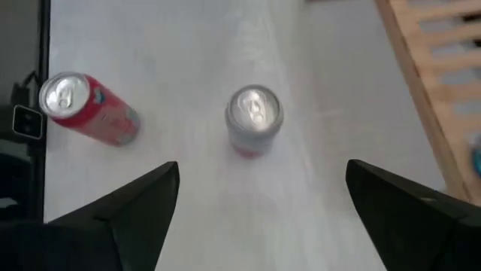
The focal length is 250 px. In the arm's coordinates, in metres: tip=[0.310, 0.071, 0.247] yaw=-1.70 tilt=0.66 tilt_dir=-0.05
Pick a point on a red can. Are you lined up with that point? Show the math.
Red can: at (86, 108)
Spot straight below the gripper: (257, 200)
Error right in the picture ~ -0.183 m
Error up in the picture ~ 0.090 m
Picture right, in the arm's axes = (cos(yaw), sin(yaw)) = (cos(-1.70), sin(-1.70)) = (-0.129, -0.992)
Picture up, in the arm's axes = (-sin(yaw), cos(yaw)) = (0.992, -0.129)
Move = error right * picture right + error up * picture up = -0.183 * (-0.129, -0.992) + 0.090 * (0.992, -0.129) = (0.113, 0.170) m
Goal = tip + move = (0.310, 0.071) + (0.113, 0.170) = (0.423, 0.241) m
Distance to move = sqrt(0.113**2 + 0.170**2) = 0.204 m
Lined up (within 0.02 m)? 0.204 >= 0.02, so no
